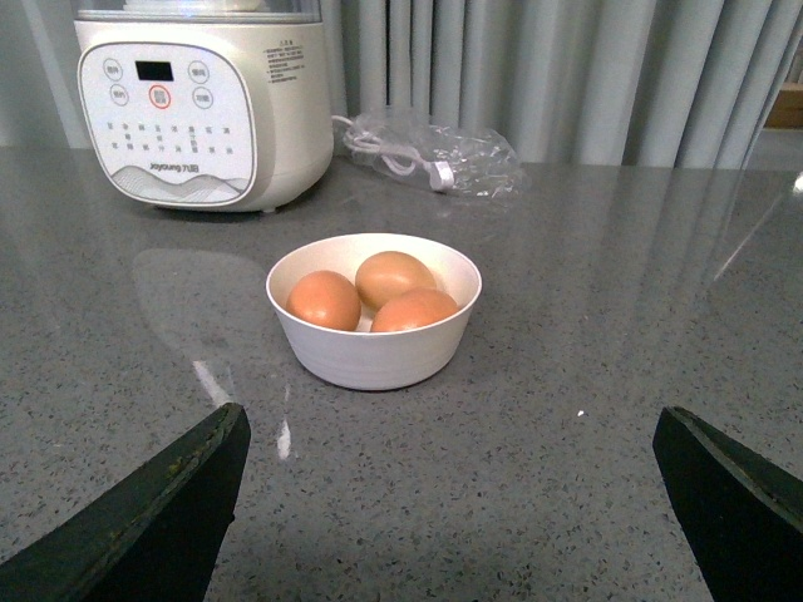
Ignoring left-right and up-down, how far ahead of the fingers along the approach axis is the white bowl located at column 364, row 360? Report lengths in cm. 12.1 cm
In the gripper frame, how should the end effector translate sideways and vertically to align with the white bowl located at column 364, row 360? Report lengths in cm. Left: 2.7 cm, down: 7.4 cm
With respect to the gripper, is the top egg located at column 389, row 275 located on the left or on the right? Left
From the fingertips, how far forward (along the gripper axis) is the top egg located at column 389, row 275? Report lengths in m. 0.187 m
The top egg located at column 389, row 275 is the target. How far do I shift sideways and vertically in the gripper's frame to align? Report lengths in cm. Left: 1.6 cm, down: 6.1 cm
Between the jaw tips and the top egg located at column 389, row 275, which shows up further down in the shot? The jaw tips
